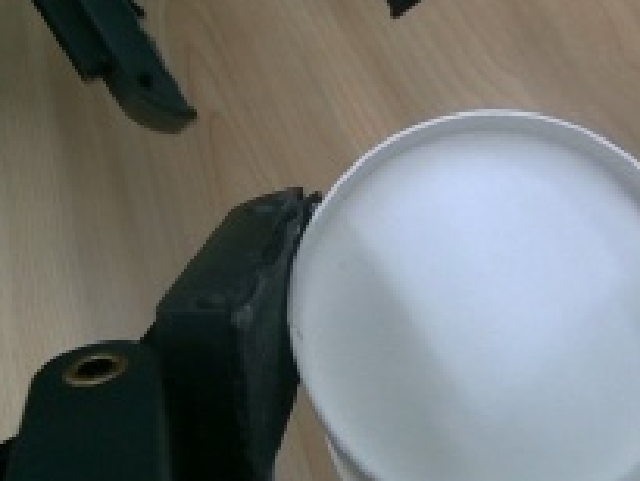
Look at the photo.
> The cup at [501, 310] is how far from the camera? [centimetres]
It's 8.2 cm away.
> From where the camera stands, is pixel [544, 354] or pixel [98, 304] closer?
Pixel [544, 354], by the look of it.
> what is distance of pixel [229, 35] to the camera
[centimetres]
Approximately 35.1 cm.
> Checking: how far is pixel [619, 301] from my camera right now? [centimetres]
7.9 cm, roughly.
